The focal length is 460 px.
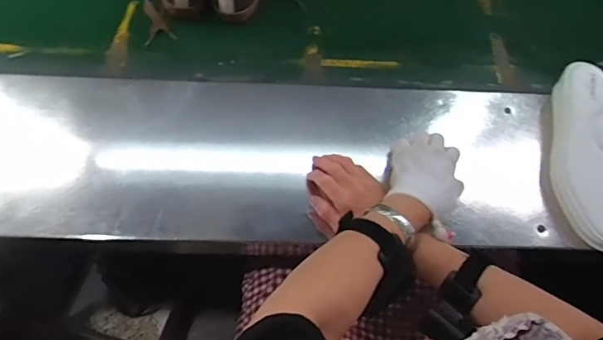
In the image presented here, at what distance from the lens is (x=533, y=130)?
0.637m

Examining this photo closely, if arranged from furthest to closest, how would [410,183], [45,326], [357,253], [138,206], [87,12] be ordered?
[87,12] > [45,326] > [138,206] > [410,183] > [357,253]

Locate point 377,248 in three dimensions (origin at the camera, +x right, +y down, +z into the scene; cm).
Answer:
(7.1, 7.3, 43.5)

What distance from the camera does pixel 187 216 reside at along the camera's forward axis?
0.556 meters

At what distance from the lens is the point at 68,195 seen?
0.564m

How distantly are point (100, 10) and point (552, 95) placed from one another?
110.0cm

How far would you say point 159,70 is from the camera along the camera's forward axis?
0.695 m

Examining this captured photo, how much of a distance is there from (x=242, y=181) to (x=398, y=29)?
0.503 metres

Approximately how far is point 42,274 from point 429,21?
1020mm

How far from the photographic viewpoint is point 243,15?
2.441ft

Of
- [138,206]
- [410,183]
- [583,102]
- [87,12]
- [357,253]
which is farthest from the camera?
[87,12]

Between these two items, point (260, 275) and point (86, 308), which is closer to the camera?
point (260, 275)

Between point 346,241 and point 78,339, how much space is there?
96.1 centimetres

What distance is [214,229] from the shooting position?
0.549m

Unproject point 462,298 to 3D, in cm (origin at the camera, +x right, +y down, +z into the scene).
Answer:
(16.1, 12.8, 46.6)

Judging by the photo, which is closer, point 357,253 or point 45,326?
point 357,253

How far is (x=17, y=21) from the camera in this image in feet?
4.044

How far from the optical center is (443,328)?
0.489 m

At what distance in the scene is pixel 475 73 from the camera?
0.707 meters

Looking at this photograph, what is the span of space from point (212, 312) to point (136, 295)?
19.4 cm

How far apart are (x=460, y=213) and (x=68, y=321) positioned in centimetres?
97.8

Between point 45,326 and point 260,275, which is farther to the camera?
point 45,326

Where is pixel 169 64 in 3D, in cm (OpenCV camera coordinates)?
(-20.2, -16.1, 70.5)
